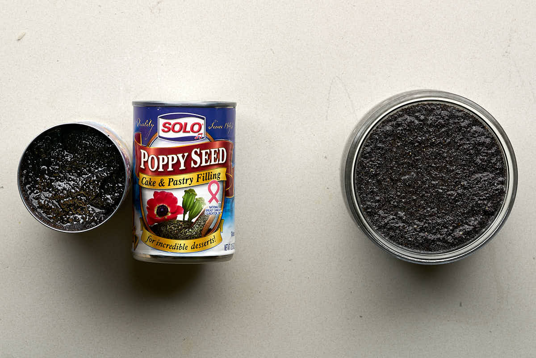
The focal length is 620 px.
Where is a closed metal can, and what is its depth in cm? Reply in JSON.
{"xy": [183, 181], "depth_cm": 43.7}
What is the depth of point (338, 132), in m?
0.498
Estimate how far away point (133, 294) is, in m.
0.504
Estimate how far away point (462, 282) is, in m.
0.506
